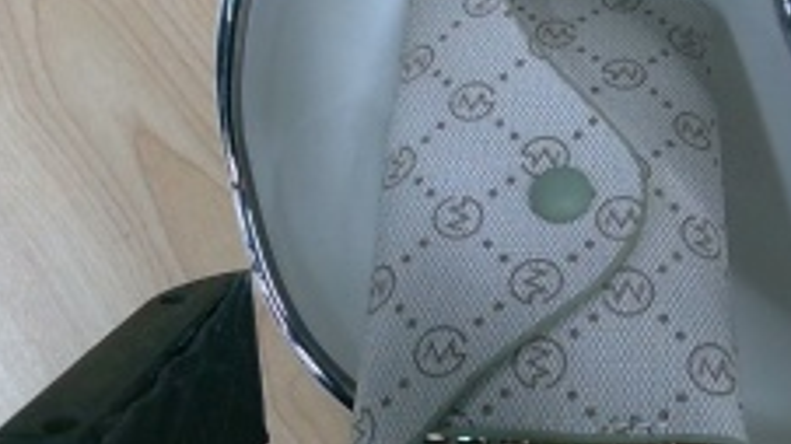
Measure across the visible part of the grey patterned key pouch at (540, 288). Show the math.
Physical span ≈ 5.7 cm
Opposite edges: (375, 268), (726, 312)
Apparent span = √((726 − 375)² + (312 − 268)²) = 354 px
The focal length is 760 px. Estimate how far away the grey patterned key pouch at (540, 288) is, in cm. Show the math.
Distance = focal length × physical span ÷ apparent span = 760 × 5.7 ÷ 354 = 12.2 cm
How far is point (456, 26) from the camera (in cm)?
14.2
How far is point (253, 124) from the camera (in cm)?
13.1
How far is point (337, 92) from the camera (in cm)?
14.7
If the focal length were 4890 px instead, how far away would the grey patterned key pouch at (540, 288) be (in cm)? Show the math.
Distance = focal length × physical span ÷ apparent span = 4890 × 5.7 ÷ 354 = 78.7 cm
